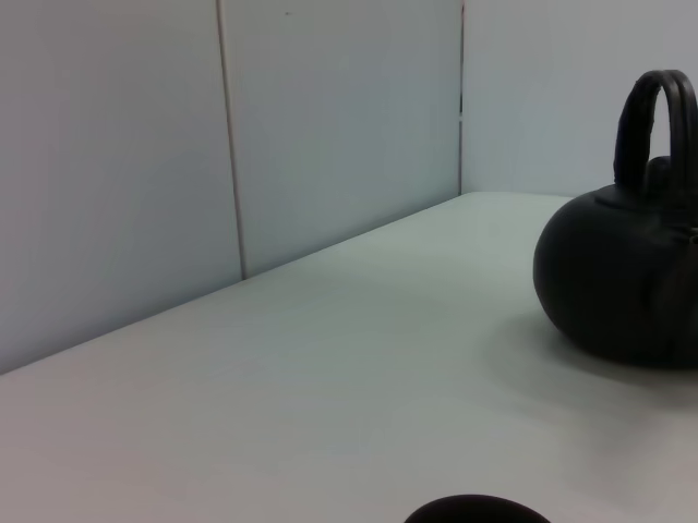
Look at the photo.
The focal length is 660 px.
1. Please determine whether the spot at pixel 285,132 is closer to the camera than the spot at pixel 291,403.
nope
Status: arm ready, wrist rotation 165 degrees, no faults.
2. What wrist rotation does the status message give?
165 degrees
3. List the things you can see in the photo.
Black teapot, pale surface, panelled walls, dark rounded shape
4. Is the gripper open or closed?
I can't tell, because too little of the gripper can be made out in the photo.
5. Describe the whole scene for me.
A black, rounded teapot or kettle with a looped handle sits on a pale, plain surface at the right. Light grey or white panels with narrow seams stand behind it. A dark rounded shape pokes into view at the bottom edge.
